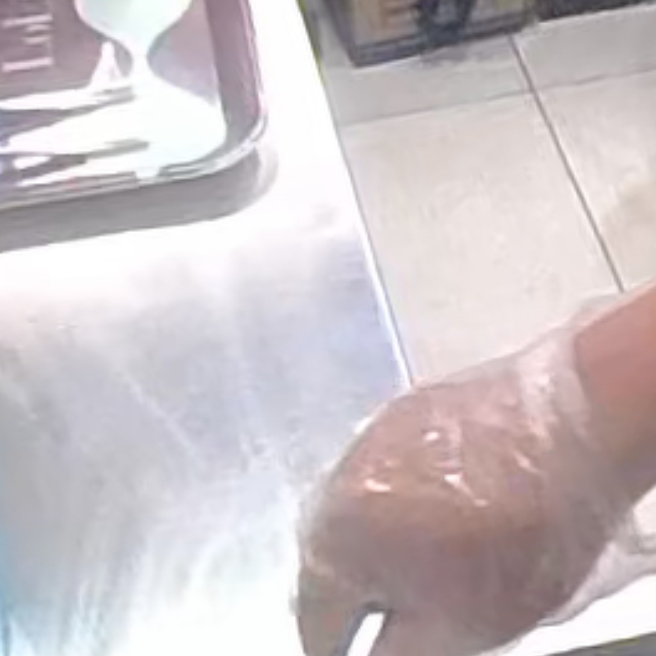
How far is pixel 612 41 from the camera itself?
100.03 inches

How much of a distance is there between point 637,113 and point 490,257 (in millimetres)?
358

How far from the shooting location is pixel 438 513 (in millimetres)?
461

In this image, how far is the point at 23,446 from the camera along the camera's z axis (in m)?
0.784

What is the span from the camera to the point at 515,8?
100.04 inches

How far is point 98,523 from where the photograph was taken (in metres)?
0.776

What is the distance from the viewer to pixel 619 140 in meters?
2.273

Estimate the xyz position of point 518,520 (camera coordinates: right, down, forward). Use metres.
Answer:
(0.060, 0.061, 0.456)

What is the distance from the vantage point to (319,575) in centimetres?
48.5

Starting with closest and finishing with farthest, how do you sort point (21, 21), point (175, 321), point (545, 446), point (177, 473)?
1. point (545, 446)
2. point (177, 473)
3. point (175, 321)
4. point (21, 21)

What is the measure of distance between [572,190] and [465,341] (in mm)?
291

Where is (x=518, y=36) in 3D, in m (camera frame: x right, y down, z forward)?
(0.338, -0.519, 2.555)

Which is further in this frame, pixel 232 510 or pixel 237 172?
pixel 237 172

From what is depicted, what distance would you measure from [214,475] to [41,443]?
0.097 m

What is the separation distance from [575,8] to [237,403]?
1.958m

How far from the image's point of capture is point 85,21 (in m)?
1.085

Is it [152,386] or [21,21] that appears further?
[21,21]

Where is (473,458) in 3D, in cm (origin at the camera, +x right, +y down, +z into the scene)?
(4.6, 4.1, 45.8)

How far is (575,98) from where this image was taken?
93.90 inches

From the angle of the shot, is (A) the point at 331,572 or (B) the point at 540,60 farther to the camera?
(B) the point at 540,60

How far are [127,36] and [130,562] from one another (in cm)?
44.4

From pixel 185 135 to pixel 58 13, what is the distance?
0.608 ft

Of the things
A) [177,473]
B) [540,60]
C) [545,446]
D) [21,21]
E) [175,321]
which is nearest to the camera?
[545,446]
